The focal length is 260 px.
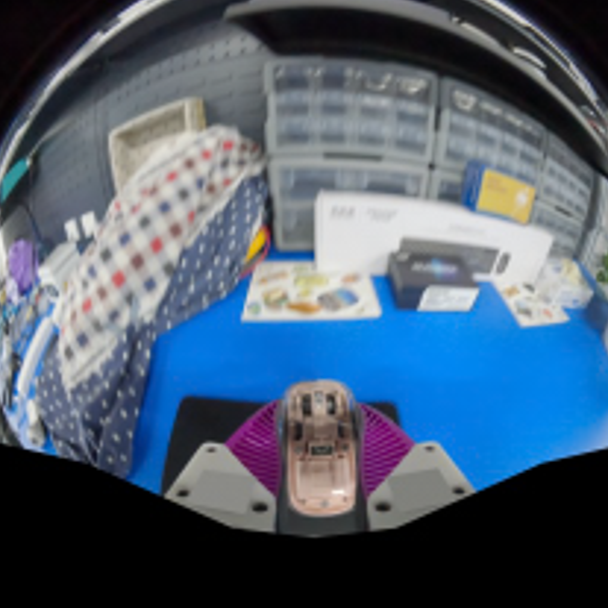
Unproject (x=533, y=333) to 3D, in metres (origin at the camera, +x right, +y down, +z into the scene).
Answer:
(0.424, 0.055, 0.327)

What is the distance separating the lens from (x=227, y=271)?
396 millimetres

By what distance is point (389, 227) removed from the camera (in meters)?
0.40

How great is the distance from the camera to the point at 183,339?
36.1cm

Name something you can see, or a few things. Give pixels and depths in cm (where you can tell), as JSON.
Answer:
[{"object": "white box", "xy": [433, 242], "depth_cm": 40.1}, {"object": "dark mat", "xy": [215, 424], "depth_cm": 26.0}, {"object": "pinkish mouse", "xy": [318, 447]}, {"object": "checked cloth", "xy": [148, 257], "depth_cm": 30.6}]

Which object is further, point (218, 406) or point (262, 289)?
point (262, 289)

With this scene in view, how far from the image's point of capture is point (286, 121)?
34.6 cm

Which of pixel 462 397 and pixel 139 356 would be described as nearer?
pixel 462 397

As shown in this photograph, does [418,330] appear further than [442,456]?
Yes

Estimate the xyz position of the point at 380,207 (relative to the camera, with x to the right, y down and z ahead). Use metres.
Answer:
(0.120, -0.154, 0.375)

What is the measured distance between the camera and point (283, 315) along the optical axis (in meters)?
0.39

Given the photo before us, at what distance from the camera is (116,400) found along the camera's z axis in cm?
24.5

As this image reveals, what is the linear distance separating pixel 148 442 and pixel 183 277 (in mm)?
241

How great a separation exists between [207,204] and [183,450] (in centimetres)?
36.3

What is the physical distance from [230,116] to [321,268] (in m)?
0.42

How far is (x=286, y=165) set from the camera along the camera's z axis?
0.40 meters

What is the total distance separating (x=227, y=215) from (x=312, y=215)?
157mm

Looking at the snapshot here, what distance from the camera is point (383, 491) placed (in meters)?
0.07
